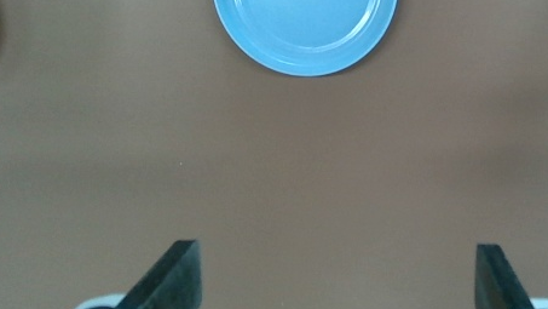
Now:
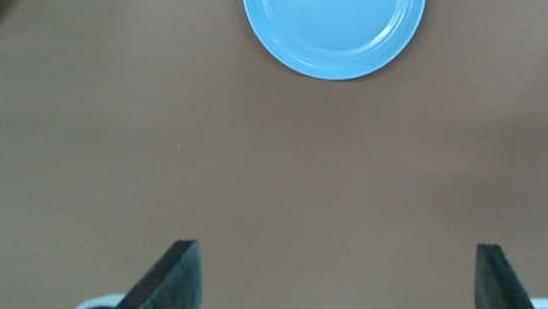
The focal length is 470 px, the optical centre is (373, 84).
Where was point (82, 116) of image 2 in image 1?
[83, 151]
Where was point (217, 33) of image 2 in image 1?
[198, 48]
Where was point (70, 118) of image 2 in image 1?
[72, 154]
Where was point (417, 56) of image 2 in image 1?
[401, 38]
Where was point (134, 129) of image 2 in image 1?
[135, 155]
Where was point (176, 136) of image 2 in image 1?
[176, 155]
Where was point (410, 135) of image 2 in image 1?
[407, 118]
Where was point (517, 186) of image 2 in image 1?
[523, 152]
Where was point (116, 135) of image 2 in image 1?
[119, 163]
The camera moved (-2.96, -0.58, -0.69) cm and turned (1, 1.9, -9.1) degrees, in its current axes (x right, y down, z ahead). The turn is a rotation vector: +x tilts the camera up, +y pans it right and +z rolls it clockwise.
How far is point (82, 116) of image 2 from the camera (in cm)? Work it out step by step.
Match in image 1: (83, 151)
Lens distortion: small
With the camera's turn undone = (83, 151) rotated by (-1, -1.9, 9.1) degrees = (53, 112)
Disparity in x = 53 - 82 = -29 px
Pixels from centre = 53 - 373 = -320 px
Depth = (focal length * move right - pixels from centre * move ahead) / disparity = (470 * (-2.96) - (-320) * (-0.69)) / (-29) = (-1391.2 - 220.8) / (-29) = -1612 / (-29) = 55.6 cm
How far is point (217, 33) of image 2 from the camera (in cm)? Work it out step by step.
Match in image 1: (198, 48)
Lens distortion: small
With the camera's turn undone = (198, 48) rotated by (-1, -1.9, 9.1) degrees = (188, 27)
Disparity in x = 188 - 217 = -29 px
Pixels from centre = 188 - 373 = -185 px
Depth = (focal length * move right - pixels from centre * move ahead) / disparity = (470 * (-2.96) - (-185) * (-0.69)) / (-29) = (-1391.2 - 127.65) / (-29) = -1518.85 / (-29) = 52.4 cm
